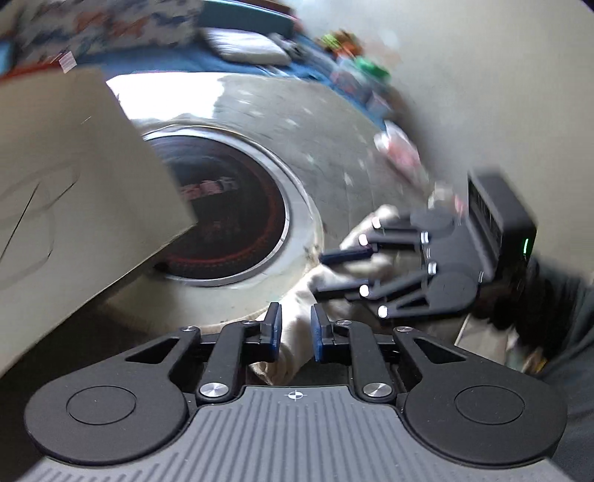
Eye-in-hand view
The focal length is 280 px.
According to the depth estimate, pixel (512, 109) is 127.4 cm from the camera.
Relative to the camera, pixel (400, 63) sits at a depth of 167.2 cm.
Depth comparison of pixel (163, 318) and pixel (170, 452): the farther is pixel (163, 318).
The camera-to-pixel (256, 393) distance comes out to 6.0 cm.
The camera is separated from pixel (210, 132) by 37.0 cm.
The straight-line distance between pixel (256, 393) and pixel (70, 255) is 21.9 cm.
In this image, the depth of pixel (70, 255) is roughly 18.2 cm.
